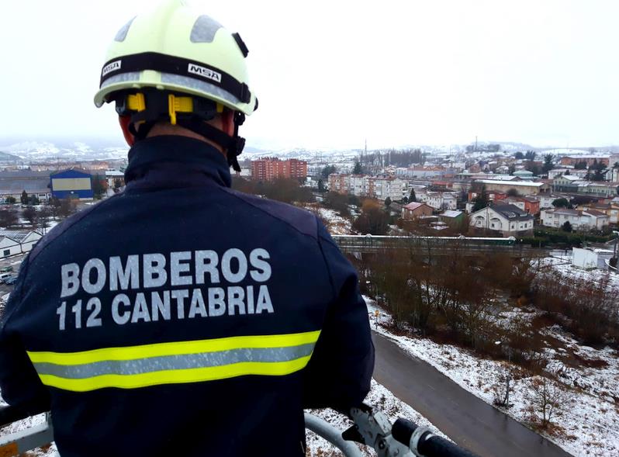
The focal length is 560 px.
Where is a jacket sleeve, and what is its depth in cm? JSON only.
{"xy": [340, 339], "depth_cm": 96.8}
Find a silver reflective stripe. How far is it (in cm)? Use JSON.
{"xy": [176, 361], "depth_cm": 90.6}
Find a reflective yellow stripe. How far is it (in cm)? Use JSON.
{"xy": [177, 349], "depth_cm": 90.7}
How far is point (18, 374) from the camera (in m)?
0.979
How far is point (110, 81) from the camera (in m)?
1.005
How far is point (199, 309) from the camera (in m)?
0.910
